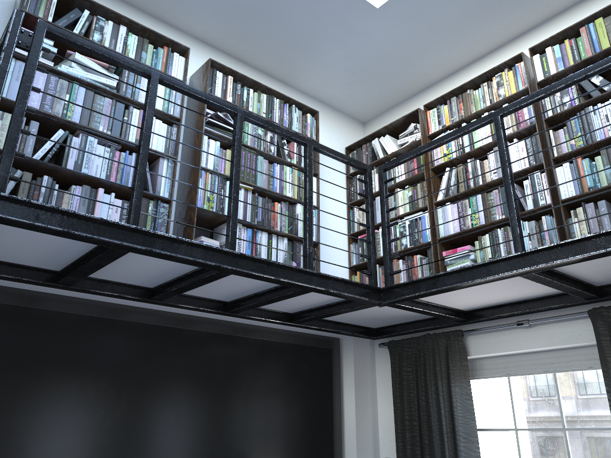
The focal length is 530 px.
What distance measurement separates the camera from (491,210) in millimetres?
3553

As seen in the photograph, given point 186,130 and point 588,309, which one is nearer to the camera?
point 588,309

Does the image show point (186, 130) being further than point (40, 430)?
Yes

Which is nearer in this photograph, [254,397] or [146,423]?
[146,423]

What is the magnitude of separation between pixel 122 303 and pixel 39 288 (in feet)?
1.60

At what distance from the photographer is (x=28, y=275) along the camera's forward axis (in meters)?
2.77

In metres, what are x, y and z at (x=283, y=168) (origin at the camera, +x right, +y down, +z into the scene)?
(-0.17, -0.29, 3.90)

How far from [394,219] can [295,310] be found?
1113 mm

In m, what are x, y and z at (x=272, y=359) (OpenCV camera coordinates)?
(-0.24, 1.09, 3.81)

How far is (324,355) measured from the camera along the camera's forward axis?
4.14m

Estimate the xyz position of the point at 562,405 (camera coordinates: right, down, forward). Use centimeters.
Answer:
(159, 122, 327)

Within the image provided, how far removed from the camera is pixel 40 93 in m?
2.88

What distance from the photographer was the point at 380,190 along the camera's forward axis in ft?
11.3

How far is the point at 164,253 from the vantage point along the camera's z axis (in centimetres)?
232

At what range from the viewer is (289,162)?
3941mm

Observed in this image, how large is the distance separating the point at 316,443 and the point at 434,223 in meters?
1.83

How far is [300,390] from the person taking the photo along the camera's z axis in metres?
3.89

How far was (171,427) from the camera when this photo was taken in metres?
3.18

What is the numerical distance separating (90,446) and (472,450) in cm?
232

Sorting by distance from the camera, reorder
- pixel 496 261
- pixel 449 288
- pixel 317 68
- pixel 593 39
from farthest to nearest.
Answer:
pixel 317 68 > pixel 593 39 > pixel 449 288 > pixel 496 261

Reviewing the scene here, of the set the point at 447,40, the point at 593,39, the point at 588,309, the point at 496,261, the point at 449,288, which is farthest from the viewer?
the point at 447,40

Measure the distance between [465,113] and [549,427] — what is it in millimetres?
2209

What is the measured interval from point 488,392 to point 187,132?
277cm
